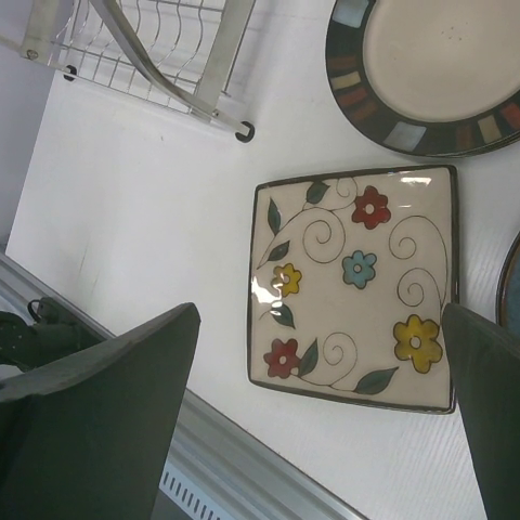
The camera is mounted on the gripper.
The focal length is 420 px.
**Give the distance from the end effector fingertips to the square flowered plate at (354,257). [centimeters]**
The straight-line distance between the gripper tips and the square flowered plate at (354,257) is 26.4 cm.

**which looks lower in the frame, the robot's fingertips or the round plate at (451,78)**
The robot's fingertips are lower in the frame.

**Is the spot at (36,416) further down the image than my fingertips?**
Yes.

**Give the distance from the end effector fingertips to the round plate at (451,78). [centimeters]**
The straight-line distance between the gripper tips and the round plate at (451,78) is 28.6 cm.

